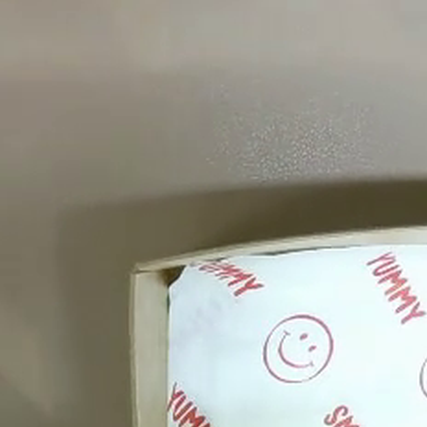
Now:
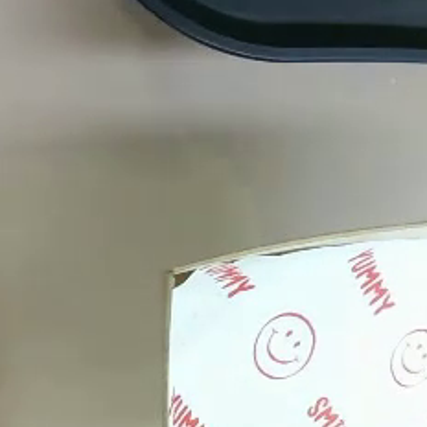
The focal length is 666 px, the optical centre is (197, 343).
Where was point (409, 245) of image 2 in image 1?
moved
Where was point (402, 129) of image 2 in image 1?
out of view
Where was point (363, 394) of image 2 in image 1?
moved
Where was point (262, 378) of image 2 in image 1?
moved
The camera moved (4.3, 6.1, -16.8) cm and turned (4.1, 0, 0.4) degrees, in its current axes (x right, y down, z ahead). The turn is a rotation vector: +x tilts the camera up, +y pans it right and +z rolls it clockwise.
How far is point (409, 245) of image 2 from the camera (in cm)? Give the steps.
In image 1: it moved, so can't triangulate
Depth by eye ≈ 16.1 cm
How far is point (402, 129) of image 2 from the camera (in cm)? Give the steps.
In image 1: out of view, so can't triangulate
Depth by eye ≈ 33.1 cm
